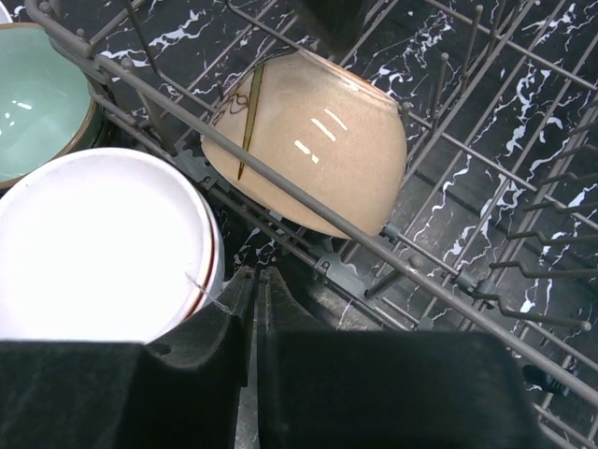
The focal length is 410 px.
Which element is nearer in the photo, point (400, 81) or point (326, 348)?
point (326, 348)

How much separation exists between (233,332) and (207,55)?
0.33 metres

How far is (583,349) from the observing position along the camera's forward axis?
305 mm

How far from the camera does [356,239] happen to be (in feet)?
0.51

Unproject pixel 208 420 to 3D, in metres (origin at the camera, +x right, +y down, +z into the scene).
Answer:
(-0.016, 0.034, 0.068)

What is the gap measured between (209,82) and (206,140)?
182 mm

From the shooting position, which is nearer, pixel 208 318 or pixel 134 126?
pixel 208 318

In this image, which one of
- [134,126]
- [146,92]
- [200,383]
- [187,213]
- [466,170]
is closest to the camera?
[200,383]

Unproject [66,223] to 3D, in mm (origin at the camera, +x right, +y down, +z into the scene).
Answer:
(-120, -1, 202)

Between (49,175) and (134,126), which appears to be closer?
(49,175)

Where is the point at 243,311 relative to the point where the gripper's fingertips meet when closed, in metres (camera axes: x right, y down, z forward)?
(0.001, 0.004, -0.041)

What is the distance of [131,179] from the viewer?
211 mm

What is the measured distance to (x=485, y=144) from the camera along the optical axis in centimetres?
35.4

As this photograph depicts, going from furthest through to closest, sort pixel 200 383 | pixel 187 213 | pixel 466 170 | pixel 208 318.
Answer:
pixel 466 170 → pixel 187 213 → pixel 208 318 → pixel 200 383

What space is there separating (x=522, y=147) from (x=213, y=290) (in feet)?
0.97

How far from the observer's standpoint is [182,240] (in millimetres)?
199

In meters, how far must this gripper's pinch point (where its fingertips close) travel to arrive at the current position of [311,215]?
0.05

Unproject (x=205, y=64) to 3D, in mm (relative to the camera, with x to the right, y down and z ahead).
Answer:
(-86, -145, 364)

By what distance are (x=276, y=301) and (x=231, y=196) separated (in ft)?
0.50

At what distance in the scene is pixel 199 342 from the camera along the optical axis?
0.256 feet

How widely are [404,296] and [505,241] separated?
96mm

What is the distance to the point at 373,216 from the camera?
0.20 metres

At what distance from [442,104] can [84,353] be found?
0.38 metres

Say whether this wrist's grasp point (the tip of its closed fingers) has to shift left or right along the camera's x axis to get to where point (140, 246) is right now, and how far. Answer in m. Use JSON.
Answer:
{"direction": "left", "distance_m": 0.063}

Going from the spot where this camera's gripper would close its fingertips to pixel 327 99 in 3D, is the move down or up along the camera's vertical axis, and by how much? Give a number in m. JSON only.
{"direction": "up", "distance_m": 0.075}

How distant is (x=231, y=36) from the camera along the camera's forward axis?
375 millimetres

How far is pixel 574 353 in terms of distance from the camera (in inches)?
10.50
